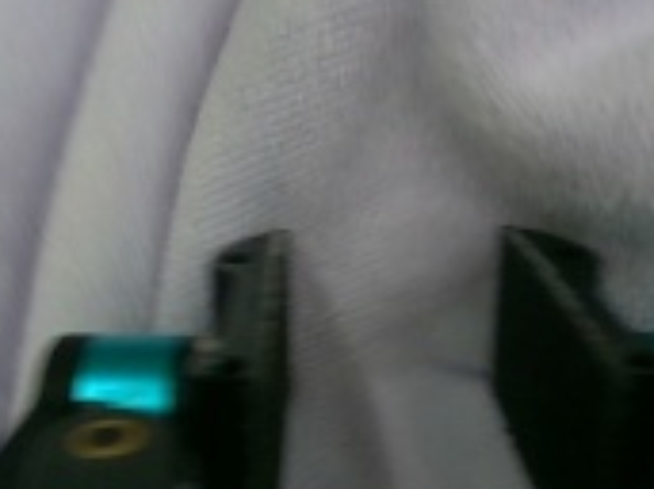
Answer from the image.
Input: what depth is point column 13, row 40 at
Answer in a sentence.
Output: The camera sees point column 13, row 40 at a depth of 16.2 cm.
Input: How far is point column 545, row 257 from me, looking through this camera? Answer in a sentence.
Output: Seen from the camera, point column 545, row 257 lies at a depth of 10.7 cm.
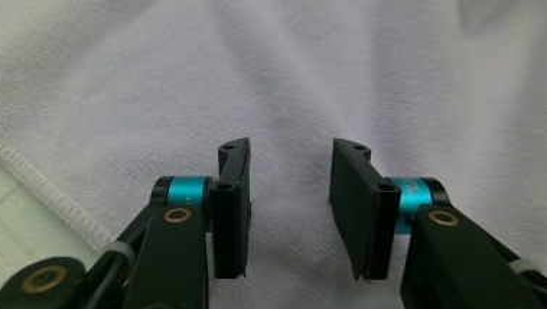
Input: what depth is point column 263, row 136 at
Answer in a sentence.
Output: The camera sees point column 263, row 136 at a depth of 11.1 cm.
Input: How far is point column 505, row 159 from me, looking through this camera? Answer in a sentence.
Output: Seen from the camera, point column 505, row 159 lies at a depth of 11.2 cm.
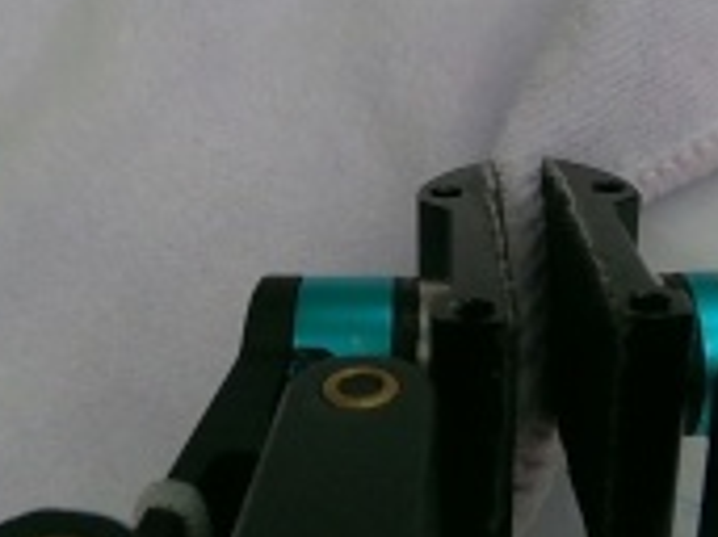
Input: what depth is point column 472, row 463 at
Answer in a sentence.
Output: The camera sees point column 472, row 463 at a depth of 8.0 cm.
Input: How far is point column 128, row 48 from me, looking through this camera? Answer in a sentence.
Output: Seen from the camera, point column 128, row 48 lies at a depth of 14.1 cm.
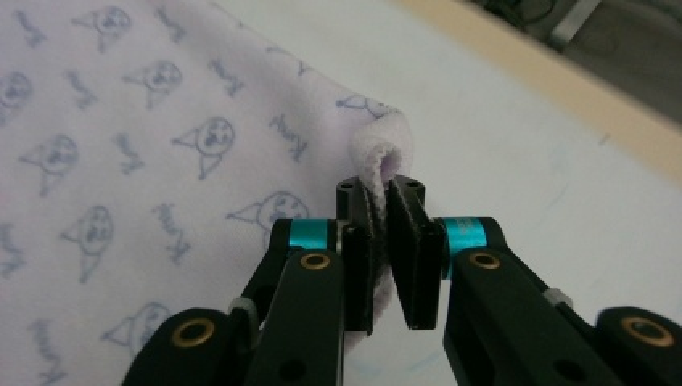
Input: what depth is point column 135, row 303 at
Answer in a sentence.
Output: The camera sees point column 135, row 303 at a depth of 13.7 cm.
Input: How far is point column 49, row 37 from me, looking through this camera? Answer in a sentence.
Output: Seen from the camera, point column 49, row 37 lies at a depth of 20.7 cm.
